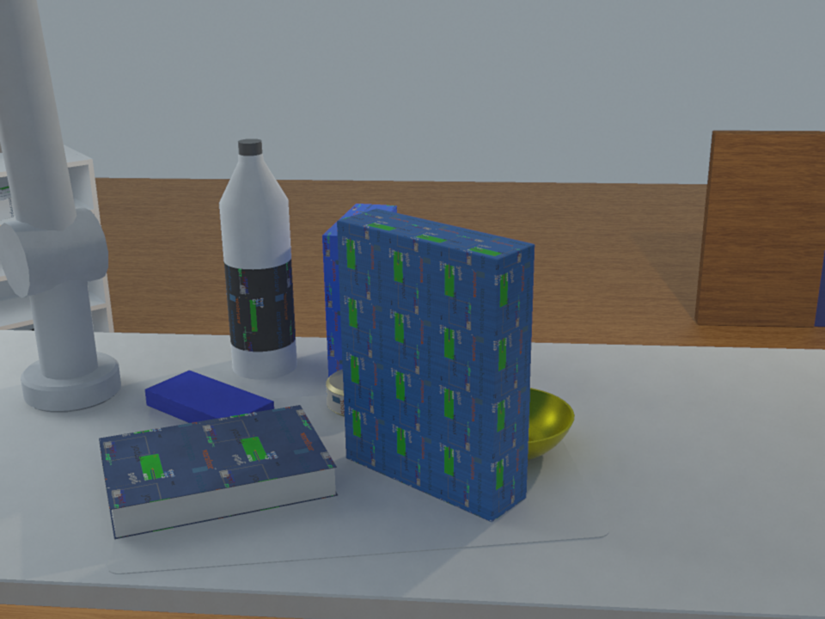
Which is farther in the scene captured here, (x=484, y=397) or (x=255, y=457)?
(x=255, y=457)

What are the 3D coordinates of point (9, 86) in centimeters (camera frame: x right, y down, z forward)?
(-46.4, -25.6, 117.9)

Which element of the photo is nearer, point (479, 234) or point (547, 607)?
point (547, 607)

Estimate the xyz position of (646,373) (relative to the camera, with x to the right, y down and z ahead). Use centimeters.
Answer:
(31.3, 8.6, 137.1)

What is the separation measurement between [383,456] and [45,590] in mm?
365

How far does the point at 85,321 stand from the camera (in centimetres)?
128.5

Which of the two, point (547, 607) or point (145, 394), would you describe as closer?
point (547, 607)

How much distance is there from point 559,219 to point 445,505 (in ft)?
13.118

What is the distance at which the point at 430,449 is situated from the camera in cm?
106.5

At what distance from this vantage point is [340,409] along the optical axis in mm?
1254

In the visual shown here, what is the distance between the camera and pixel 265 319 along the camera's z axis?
4.389ft

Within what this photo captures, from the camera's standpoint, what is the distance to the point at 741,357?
1.418 meters

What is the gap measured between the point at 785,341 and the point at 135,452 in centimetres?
288.6

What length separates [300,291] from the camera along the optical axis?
13.270 feet

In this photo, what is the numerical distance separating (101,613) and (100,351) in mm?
957

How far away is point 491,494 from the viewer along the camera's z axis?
3.363ft

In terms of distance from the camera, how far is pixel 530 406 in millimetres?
1222
